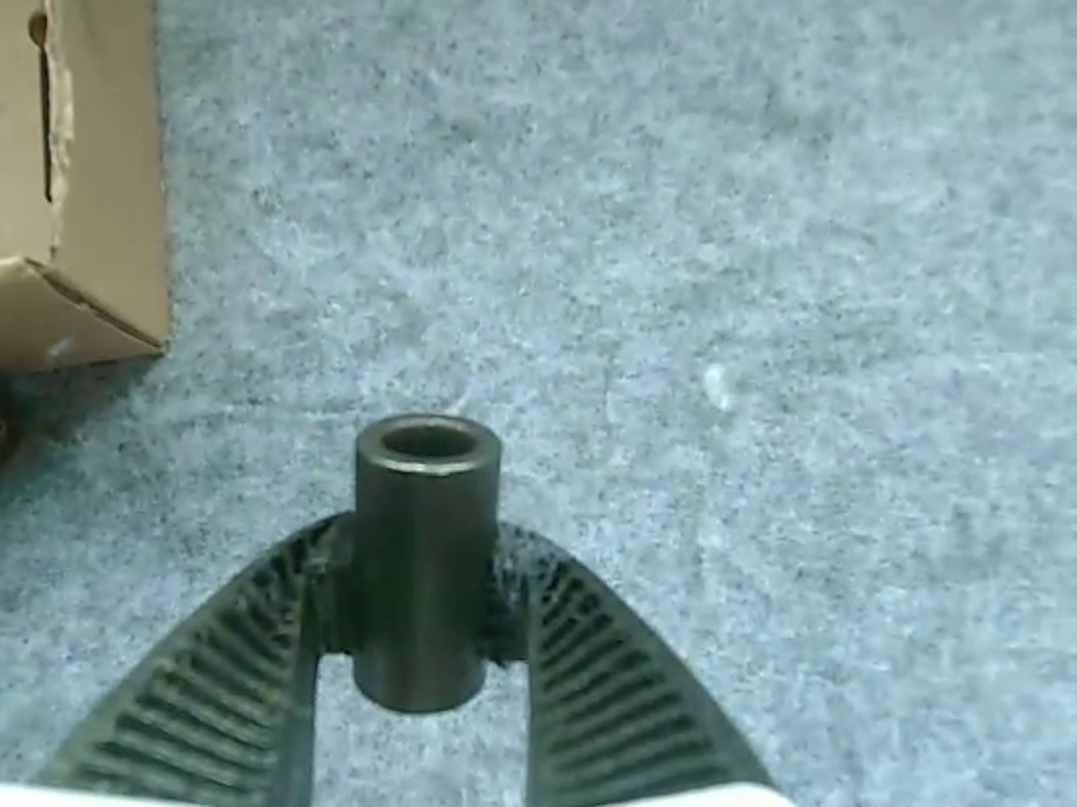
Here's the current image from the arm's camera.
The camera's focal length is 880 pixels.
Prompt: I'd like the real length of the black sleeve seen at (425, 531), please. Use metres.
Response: ~0.038 metres

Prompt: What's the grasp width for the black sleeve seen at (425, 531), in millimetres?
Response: ~17 millimetres

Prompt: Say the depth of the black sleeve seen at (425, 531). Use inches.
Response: ~4.1 inches

